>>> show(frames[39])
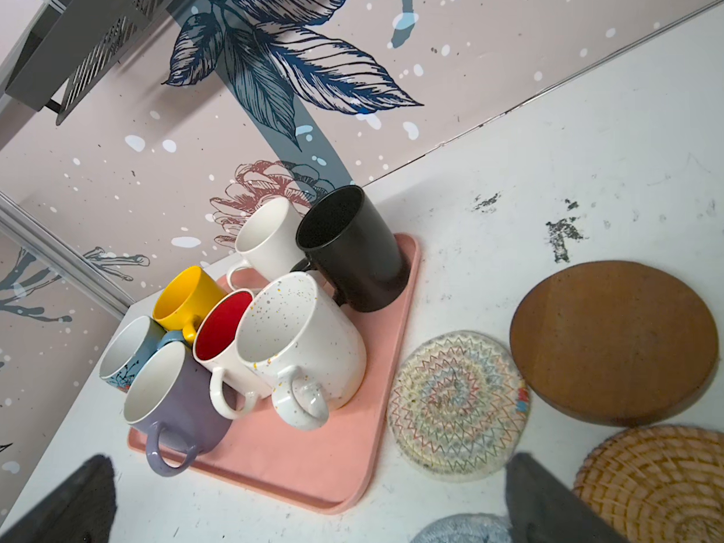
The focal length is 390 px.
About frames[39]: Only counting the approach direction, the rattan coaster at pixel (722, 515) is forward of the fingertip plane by 1.8 in.
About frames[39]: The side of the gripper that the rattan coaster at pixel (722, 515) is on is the right.
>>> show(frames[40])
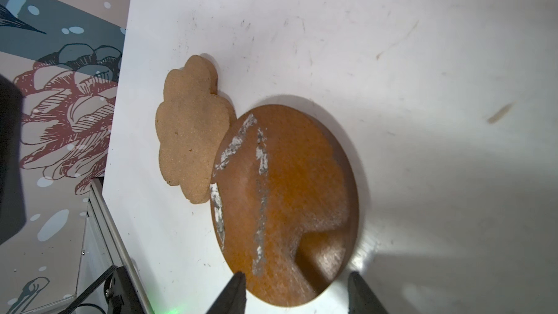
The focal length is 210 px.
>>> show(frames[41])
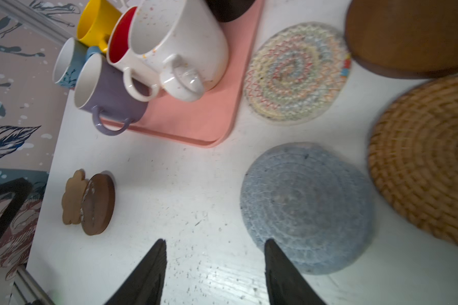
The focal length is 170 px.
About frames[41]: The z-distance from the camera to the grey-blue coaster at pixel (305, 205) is 6.1 in.
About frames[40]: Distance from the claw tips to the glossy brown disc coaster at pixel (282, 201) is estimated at 1.5 in.
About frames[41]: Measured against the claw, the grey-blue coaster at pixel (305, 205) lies right.
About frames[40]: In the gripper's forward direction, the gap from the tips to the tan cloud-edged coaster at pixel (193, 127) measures 4.5 in.
